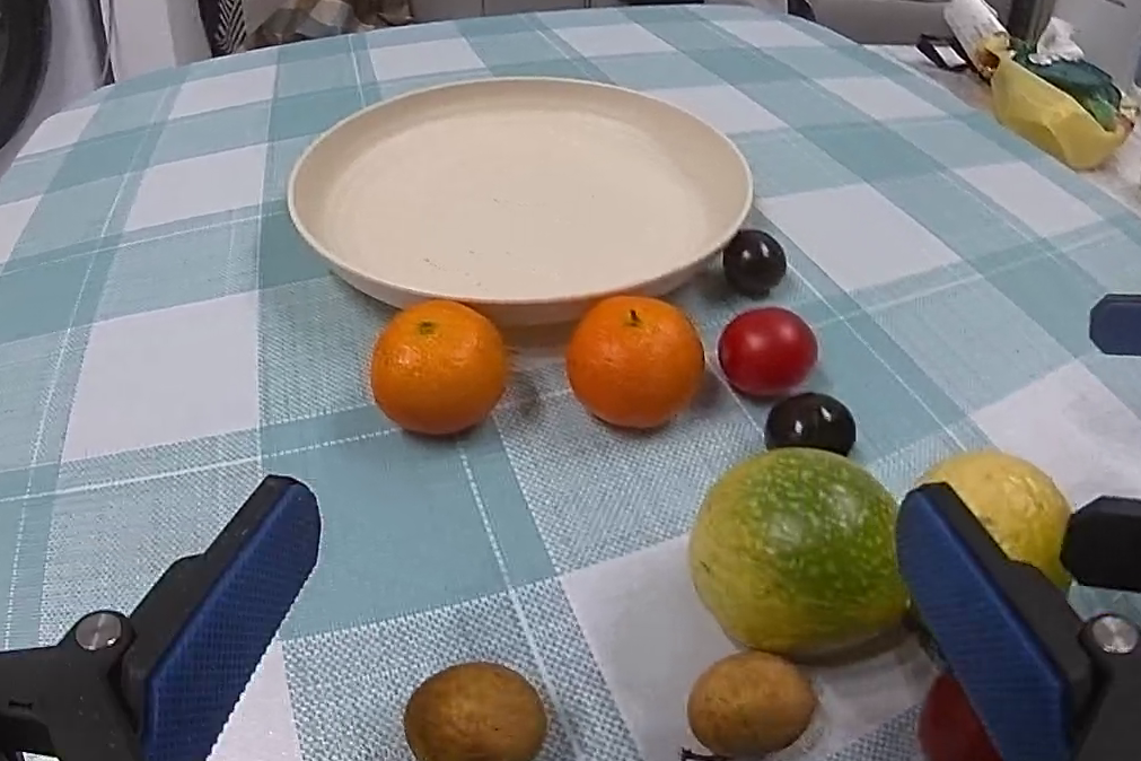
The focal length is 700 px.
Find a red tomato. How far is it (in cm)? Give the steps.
Pixel: (766, 346)
Edge pixels: (718, 352), (817, 352)
Size in pixels = 817 - 718 = 99 px
Real size ≈ 3.2 cm
Distance = focal length · real size / size in pixels = 700 · 3.2 / 99 = 22.6 cm
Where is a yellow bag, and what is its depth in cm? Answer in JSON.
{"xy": [1029, 106], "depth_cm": 62.3}
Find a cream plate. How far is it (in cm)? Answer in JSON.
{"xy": [515, 198], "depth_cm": 31.0}
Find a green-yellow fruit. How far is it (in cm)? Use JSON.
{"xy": [791, 544], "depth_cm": 13.0}
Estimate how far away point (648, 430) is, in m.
0.211
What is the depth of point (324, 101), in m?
0.409
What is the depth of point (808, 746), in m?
0.130
